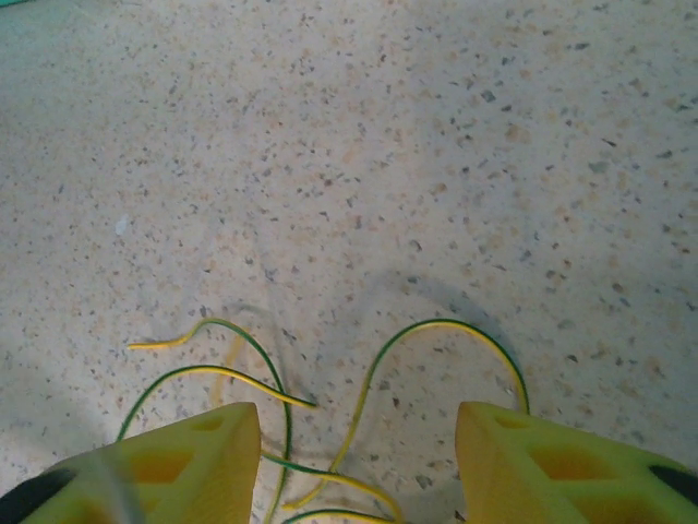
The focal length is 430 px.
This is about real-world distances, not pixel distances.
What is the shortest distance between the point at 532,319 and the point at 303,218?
8.1 cm

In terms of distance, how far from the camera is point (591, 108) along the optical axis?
11.7 centimetres

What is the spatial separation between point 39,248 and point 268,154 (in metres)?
0.147

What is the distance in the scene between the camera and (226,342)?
0.152 m

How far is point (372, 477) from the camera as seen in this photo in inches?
4.60

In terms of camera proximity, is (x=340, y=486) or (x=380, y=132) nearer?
(x=340, y=486)

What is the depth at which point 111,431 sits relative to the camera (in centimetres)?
16.5

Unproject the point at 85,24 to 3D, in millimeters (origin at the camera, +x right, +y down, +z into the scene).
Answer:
(-167, -153, 267)

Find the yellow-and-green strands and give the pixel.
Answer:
[443,323]

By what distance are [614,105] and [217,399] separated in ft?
0.495

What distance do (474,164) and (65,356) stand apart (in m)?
0.190

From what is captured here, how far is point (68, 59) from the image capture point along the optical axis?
10.44 inches

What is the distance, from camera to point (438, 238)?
12.7 cm

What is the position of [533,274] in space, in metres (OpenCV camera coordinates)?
(0.048, 0.002, 0.112)

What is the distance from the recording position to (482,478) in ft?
0.251

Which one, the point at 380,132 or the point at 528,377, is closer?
the point at 528,377

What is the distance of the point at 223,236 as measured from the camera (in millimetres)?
166
